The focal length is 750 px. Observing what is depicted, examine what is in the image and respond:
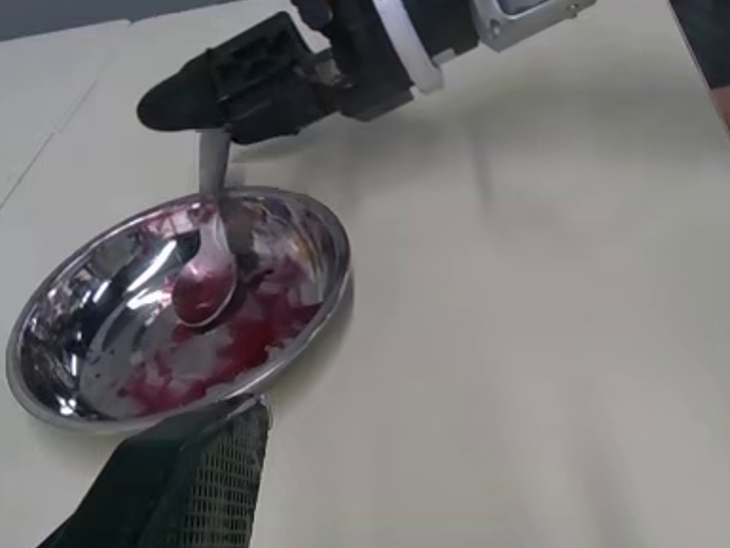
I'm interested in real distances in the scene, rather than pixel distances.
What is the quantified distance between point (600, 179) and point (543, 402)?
0.131 m

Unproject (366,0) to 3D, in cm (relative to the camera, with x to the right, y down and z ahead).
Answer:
(0.2, -11.0, 31.7)

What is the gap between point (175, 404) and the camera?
29.5 cm

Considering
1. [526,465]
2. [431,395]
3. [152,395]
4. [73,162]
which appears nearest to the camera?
[526,465]

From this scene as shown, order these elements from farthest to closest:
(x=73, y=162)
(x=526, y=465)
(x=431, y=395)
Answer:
(x=73, y=162), (x=431, y=395), (x=526, y=465)

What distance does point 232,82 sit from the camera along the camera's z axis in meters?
0.328

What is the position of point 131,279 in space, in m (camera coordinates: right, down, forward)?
(-0.101, 0.004, 0.345)

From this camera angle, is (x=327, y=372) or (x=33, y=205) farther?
(x=33, y=205)

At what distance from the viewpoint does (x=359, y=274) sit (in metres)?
0.326

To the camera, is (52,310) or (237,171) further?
(237,171)

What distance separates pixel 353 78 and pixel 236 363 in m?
0.131

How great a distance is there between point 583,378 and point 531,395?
0.062 ft

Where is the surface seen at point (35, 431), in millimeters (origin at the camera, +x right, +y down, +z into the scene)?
(-129, 63, 306)

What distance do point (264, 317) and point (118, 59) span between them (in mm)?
357

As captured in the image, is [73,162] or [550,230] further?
[73,162]

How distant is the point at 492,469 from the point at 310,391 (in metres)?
0.079

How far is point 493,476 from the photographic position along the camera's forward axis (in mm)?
231

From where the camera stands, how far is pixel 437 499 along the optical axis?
0.756ft

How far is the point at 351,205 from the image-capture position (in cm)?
36.5

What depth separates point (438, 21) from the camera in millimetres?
318

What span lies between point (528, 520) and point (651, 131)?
21.7 cm

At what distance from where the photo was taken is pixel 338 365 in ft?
0.945

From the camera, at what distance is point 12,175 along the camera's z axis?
49.0cm
